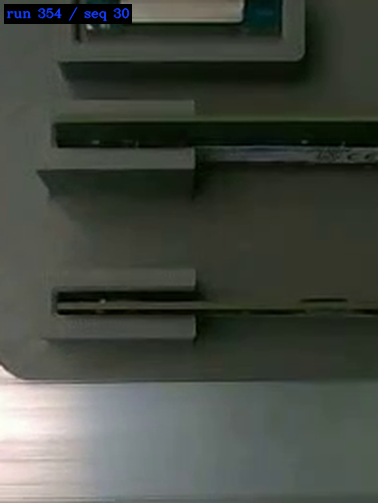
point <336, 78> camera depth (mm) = 193
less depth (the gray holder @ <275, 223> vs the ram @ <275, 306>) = ram
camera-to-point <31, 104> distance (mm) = 192
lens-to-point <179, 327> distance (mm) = 162
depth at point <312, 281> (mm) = 186
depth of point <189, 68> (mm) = 187
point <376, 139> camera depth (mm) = 174
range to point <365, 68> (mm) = 193
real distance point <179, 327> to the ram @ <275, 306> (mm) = 21
